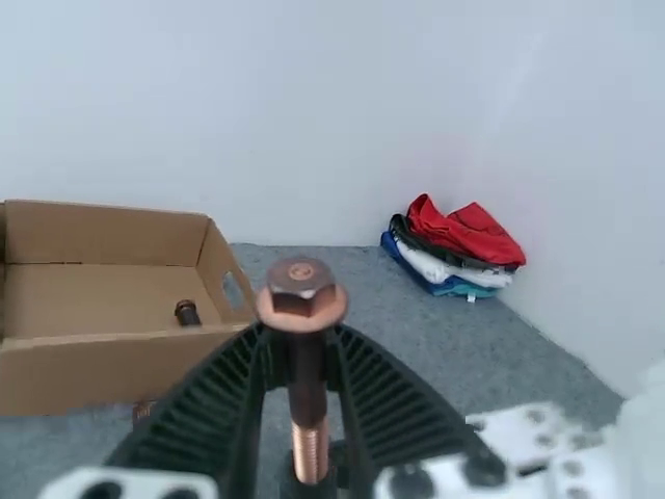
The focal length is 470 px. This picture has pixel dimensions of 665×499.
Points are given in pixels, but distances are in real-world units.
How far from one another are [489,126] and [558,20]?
0.580ft

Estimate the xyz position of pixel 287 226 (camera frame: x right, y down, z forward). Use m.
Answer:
(-0.062, -0.034, 0.665)

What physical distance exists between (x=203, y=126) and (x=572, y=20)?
55.2 cm

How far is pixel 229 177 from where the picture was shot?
0.571 meters

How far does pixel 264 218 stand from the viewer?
636 mm

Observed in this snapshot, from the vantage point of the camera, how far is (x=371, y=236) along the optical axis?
781mm

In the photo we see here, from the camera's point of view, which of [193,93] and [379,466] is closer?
[379,466]

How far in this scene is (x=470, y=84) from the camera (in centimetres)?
71.4

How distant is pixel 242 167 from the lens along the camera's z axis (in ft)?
1.886

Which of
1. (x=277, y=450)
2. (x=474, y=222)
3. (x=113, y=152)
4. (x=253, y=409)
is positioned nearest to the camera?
(x=253, y=409)

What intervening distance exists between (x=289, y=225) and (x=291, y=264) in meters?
0.551

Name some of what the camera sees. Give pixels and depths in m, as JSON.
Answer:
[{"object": "copper bolt", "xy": [302, 364], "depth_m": 0.120}]

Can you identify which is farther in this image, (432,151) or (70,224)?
(432,151)

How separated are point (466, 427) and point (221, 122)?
0.499 metres

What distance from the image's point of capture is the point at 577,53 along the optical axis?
26.61 inches

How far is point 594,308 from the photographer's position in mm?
667

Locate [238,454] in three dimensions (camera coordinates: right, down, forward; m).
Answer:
(-0.017, 0.037, 0.084)

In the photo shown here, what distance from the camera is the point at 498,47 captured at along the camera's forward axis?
0.702m
